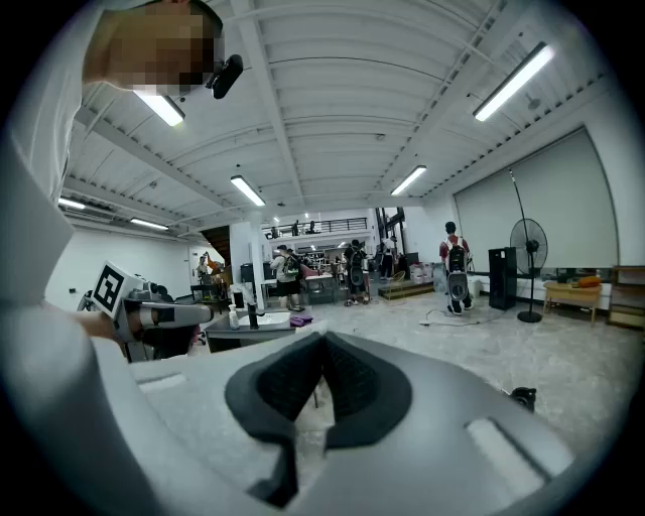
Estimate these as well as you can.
Find the distance between the point at (240, 137) and the camera. I need it in meters. No need to be exact. Answer: 1.6 m
Find the distance between the point at (436, 296) and the camera. I need it in meters. No need to be exact. Answer: 3.2 m
Find the distance between the point at (450, 254) and the camera. I need it in meters. No need to be exact. Answer: 2.0 m
Find the distance between the point at (305, 200) and the camera. I need it in meters. No need to be exact. Answer: 4.0 m
Find the distance between the point at (412, 296) and the camera. I need it in meters. No need to be exact. Answer: 3.6 m
